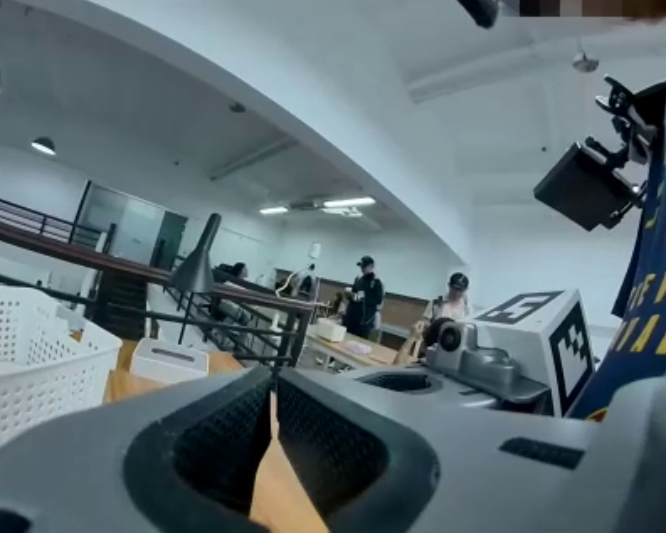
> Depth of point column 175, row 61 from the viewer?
That's 0.96 m.
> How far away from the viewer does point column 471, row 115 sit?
Point column 471, row 115 sits about 2.54 m away.
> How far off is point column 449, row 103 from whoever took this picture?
That's 2.50 m.
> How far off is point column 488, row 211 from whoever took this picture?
I'd say 3.69 m.
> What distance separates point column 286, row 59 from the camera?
About 1.35 m from the camera.
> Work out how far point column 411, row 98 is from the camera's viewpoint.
Depth: 2.30 m.
